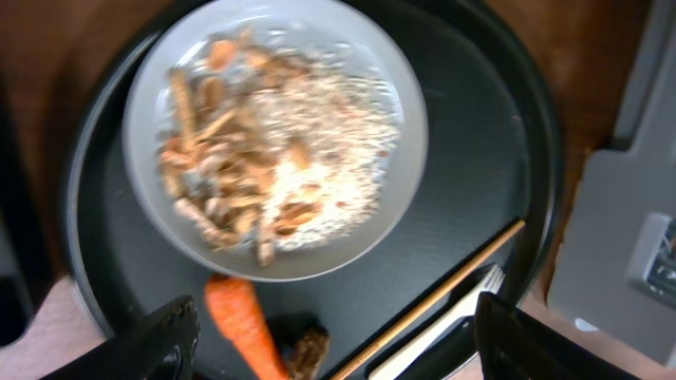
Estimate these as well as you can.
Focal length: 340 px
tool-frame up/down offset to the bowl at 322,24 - 7 centimeters up
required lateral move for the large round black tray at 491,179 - Right
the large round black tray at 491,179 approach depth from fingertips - 19 centimeters
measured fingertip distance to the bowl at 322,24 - 17 centimeters
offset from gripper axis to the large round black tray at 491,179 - 13 centimeters right, 4 centimeters down
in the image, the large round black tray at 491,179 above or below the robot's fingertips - Above
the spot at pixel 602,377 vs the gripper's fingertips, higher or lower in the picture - Lower
